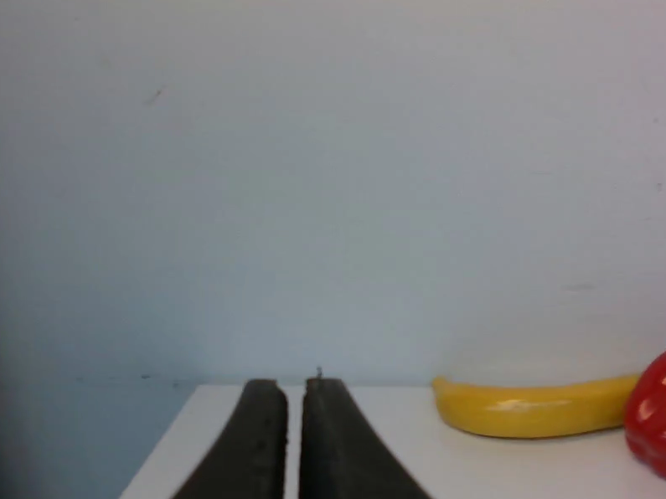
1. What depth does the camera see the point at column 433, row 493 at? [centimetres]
51.3 centimetres
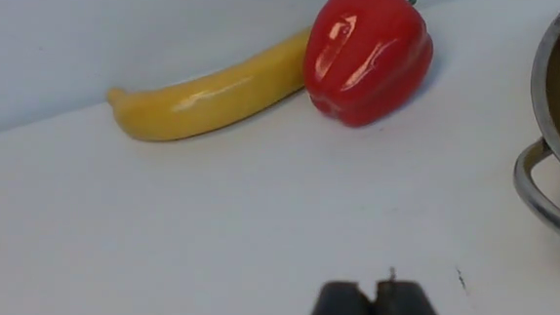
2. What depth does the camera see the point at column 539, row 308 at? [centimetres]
43.3 centimetres
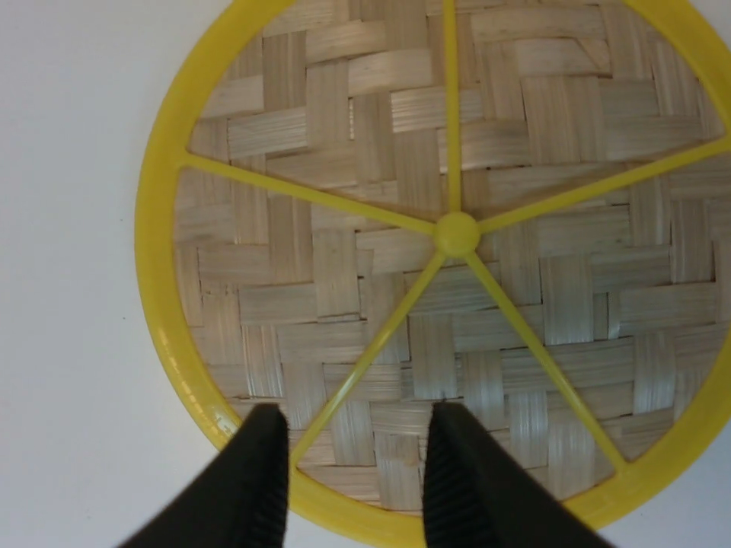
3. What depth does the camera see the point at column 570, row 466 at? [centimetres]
23.0 centimetres
